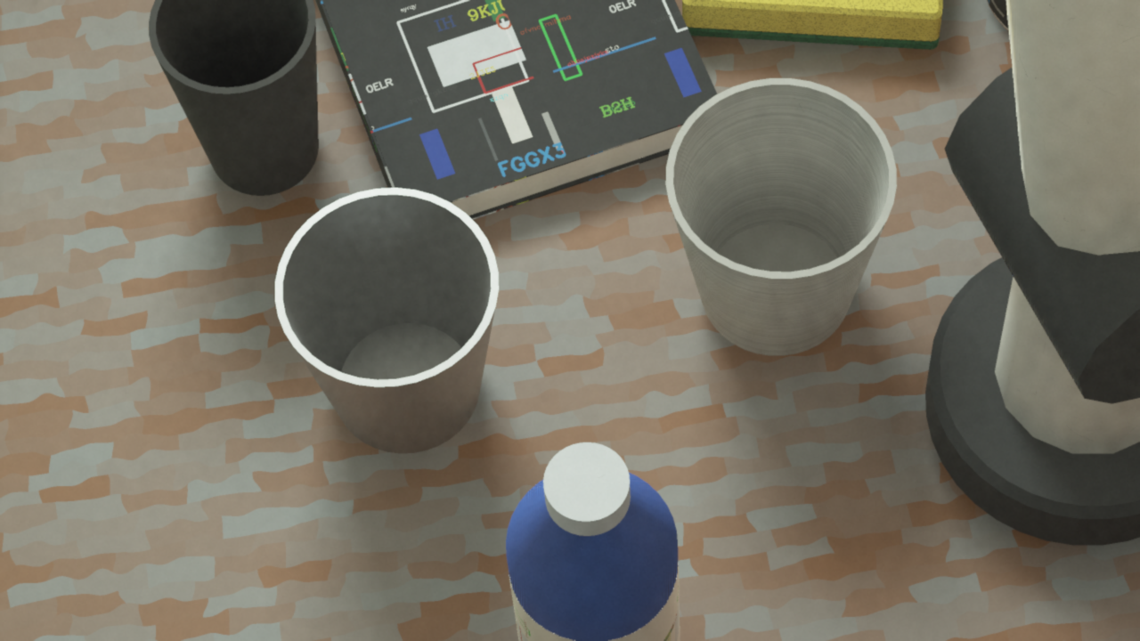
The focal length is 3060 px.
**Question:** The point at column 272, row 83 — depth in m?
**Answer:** 1.24

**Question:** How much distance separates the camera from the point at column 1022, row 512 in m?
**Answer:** 1.23

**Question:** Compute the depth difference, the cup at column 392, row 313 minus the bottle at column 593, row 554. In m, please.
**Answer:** 0.21

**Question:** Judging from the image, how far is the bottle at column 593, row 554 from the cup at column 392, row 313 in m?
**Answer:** 0.24

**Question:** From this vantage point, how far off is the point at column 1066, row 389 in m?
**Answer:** 1.18

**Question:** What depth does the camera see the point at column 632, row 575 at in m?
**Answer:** 1.09

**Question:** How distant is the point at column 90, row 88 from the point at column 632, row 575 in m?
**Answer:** 0.41

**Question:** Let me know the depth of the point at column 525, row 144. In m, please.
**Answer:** 1.31

